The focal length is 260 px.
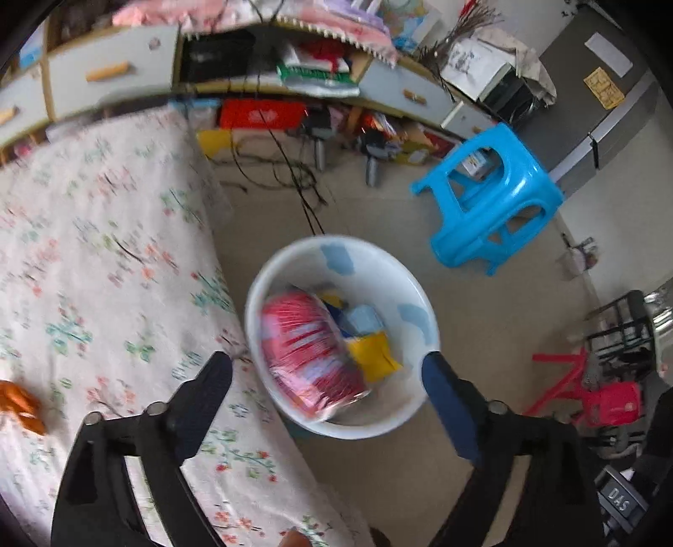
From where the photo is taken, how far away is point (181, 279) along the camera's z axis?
0.152m

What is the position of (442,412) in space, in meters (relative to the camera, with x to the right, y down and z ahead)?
(0.040, 0.046, 0.077)

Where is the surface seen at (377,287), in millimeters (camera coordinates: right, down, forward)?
(54, 4, 282)

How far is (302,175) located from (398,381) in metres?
0.588

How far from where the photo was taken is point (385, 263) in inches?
10.15

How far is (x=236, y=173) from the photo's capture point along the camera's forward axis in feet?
1.885

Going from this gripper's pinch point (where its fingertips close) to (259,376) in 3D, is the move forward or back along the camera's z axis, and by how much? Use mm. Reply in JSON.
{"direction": "forward", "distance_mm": 24}

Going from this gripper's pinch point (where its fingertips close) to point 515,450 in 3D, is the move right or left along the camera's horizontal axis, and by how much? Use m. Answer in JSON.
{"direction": "right", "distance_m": 0.050}

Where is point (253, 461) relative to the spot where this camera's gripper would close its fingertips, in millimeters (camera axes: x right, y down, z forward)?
(-49, 81, 3)

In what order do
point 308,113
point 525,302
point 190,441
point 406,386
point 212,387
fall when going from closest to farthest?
point 190,441 → point 212,387 → point 406,386 → point 308,113 → point 525,302

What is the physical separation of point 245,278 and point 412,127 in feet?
2.975

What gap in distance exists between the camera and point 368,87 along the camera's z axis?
639 millimetres

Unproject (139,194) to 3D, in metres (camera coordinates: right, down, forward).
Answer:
(-0.153, -0.072, 0.158)

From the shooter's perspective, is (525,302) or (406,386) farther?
(525,302)

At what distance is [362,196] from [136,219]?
644mm

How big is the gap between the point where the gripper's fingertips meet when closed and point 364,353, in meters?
0.126

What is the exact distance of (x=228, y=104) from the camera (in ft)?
1.814

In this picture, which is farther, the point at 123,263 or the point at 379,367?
the point at 379,367

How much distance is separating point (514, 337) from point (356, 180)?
0.787 metres

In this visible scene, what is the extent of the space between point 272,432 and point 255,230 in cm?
46.1

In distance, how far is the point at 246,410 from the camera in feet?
0.453

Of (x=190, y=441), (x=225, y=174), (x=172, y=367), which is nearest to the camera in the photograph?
(x=190, y=441)

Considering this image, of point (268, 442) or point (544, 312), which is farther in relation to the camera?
point (544, 312)

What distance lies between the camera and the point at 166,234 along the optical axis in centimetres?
15.7

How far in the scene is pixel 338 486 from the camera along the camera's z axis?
37.4 centimetres

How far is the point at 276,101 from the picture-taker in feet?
1.998

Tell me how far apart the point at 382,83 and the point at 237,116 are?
1.525 ft
